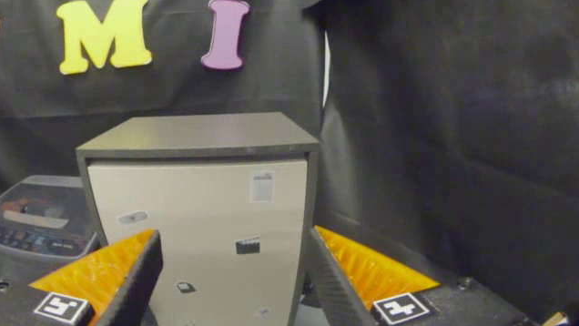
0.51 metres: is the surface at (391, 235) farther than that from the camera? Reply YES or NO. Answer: YES.
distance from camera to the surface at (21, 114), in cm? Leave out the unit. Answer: 55.2
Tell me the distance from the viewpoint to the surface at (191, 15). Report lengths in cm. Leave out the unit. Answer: 61.8
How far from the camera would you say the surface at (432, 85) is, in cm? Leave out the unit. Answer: 62.1
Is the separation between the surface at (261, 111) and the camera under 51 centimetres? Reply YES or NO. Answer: NO.
